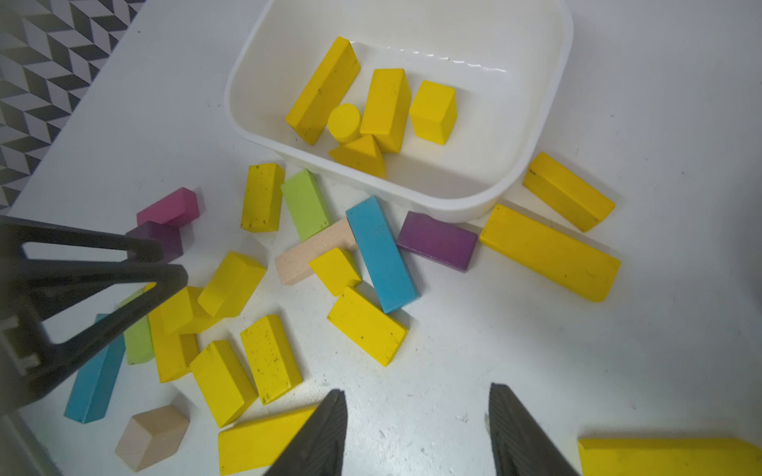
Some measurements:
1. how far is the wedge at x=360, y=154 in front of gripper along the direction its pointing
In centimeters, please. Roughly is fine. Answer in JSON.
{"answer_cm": 17}
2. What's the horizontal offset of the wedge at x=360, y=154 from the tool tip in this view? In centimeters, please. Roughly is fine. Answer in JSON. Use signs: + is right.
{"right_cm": -4}
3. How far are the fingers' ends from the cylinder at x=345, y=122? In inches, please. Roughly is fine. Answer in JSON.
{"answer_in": 8}
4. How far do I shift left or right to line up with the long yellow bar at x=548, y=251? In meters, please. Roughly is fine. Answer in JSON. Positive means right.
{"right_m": 0.10}
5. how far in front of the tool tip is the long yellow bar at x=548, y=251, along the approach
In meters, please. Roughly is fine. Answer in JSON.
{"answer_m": 0.11}
